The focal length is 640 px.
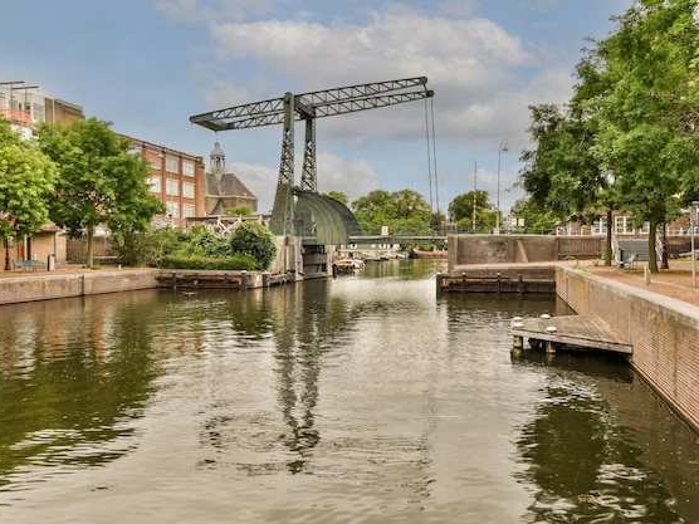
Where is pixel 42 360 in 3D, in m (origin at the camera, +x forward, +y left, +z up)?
(18.58, 8.80, -2.81)

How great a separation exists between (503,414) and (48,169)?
3249 centimetres

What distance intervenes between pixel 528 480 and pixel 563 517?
1203 millimetres

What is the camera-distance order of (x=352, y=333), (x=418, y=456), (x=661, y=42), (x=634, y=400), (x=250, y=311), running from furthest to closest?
(x=250, y=311), (x=352, y=333), (x=661, y=42), (x=634, y=400), (x=418, y=456)

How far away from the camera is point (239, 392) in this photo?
1472cm

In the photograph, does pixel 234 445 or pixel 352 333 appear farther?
pixel 352 333

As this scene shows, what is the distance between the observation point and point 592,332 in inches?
720

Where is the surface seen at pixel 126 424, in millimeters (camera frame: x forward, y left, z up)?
(12191, 4200, -3053)

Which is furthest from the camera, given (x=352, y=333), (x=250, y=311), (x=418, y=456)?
(x=250, y=311)

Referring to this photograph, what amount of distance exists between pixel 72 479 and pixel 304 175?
169ft

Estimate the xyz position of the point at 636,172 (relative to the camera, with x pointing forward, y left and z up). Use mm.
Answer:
(20827, -9340, 2902)

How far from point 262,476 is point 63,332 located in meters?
17.5

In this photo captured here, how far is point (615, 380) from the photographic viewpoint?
50.4 ft

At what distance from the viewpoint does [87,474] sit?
955 centimetres

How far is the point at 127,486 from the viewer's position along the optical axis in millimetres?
9098

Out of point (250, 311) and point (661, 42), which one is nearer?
point (661, 42)

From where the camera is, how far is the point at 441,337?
23004 mm

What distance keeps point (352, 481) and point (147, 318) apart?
2134 centimetres

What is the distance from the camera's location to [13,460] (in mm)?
10167

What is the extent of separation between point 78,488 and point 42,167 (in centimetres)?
3124

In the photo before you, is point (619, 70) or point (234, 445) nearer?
point (234, 445)

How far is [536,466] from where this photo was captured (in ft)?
31.9

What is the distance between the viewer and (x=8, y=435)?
11.5 metres
